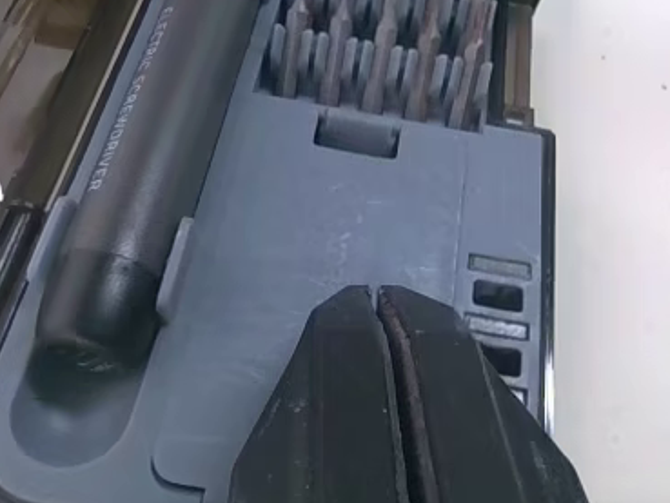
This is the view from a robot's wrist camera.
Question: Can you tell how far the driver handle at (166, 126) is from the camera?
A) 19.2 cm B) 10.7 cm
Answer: B

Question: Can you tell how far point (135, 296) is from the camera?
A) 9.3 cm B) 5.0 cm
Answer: A

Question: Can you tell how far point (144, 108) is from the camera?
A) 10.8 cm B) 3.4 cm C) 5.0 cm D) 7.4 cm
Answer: A

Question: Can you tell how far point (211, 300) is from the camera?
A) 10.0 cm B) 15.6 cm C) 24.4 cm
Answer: A

